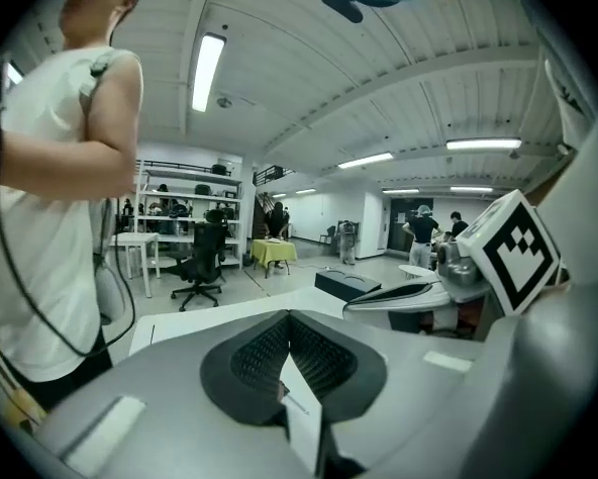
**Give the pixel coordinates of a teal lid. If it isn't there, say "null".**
null

